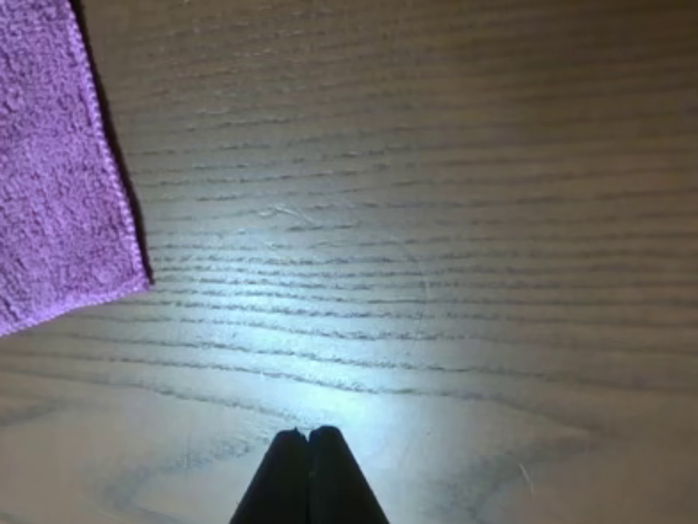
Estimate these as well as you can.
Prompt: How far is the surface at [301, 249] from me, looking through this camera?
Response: roughly 177 mm

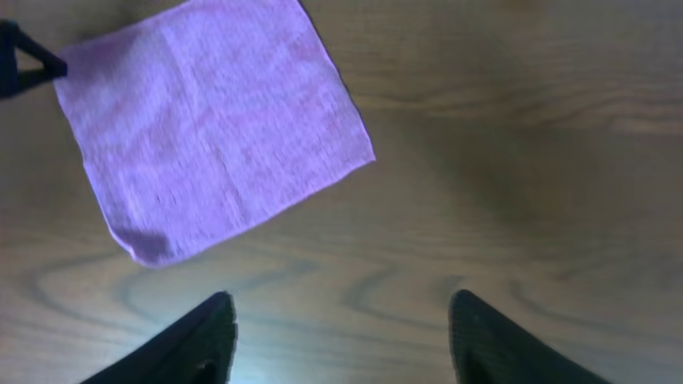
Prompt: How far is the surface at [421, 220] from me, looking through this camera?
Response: roughly 375 mm

